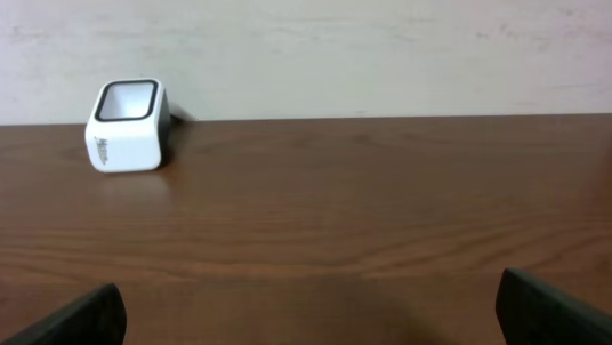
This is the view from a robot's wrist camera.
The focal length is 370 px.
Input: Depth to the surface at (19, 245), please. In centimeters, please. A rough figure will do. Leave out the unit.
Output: 36
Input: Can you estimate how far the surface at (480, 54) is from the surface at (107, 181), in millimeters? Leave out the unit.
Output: 554
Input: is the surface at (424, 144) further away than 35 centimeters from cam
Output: yep
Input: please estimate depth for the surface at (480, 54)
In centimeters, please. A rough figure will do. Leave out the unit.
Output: 56
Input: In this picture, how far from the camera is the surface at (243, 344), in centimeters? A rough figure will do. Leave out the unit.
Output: 26
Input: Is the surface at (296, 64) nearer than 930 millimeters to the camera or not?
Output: yep
